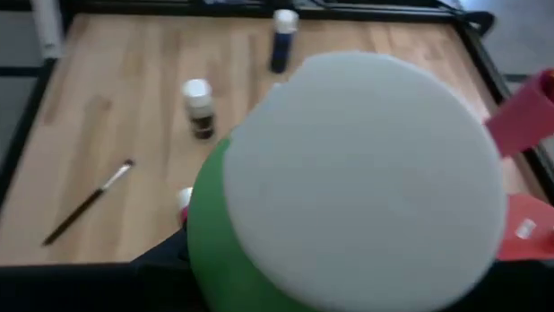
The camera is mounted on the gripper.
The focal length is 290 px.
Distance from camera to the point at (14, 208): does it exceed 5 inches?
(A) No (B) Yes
(B) Yes
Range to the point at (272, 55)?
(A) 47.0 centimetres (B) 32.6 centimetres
(A) 47.0 centimetres
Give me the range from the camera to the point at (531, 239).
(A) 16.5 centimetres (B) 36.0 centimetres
(B) 36.0 centimetres
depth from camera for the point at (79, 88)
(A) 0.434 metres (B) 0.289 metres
(A) 0.434 metres
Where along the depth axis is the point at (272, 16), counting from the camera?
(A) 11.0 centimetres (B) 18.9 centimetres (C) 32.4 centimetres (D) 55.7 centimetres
(D) 55.7 centimetres
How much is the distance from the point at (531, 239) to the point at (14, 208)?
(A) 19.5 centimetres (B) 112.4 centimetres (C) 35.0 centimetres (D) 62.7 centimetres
(D) 62.7 centimetres
